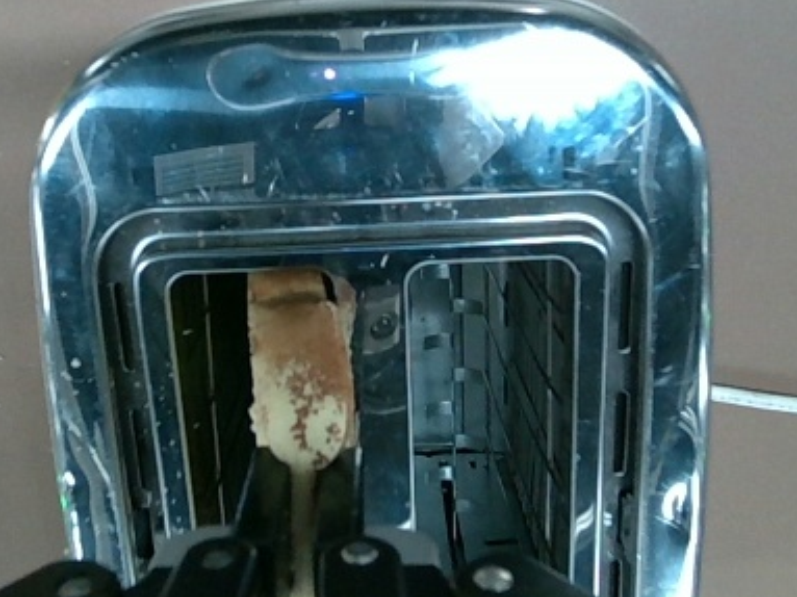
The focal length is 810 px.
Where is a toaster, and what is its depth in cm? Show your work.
Position in the image: (477, 154)
Opposite edges: (39, 287), (708, 322)
Span in pixels = sqrt((708 - 39)^2 + (322 - 287)^2) = 670 px
Physical span: about 14.7 cm
Distance from the camera = focal length * physical span / span in pixels = 810 * 14.7 / 670 = 17.8 cm
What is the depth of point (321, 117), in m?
0.163
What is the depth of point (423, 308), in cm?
34.8
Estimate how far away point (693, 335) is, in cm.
17.6
